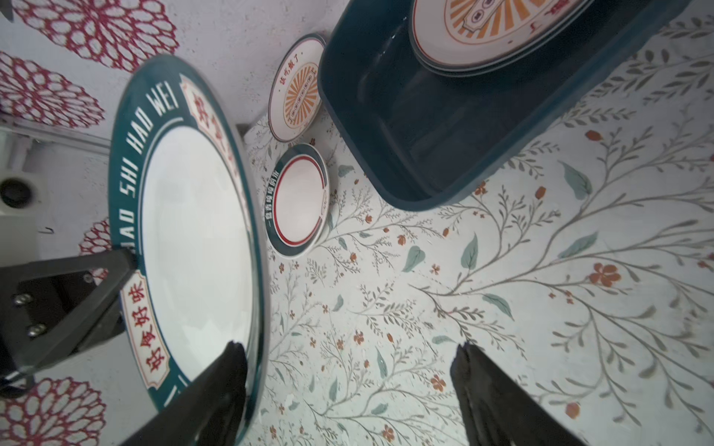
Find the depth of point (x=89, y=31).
40.2 centimetres
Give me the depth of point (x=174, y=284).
16.3 centimetres
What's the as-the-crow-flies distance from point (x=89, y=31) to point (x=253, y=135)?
28.5 centimetres
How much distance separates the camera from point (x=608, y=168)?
18.2 centimetres
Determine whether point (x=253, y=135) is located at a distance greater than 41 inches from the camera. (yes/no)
No
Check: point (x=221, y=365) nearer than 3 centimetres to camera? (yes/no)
No
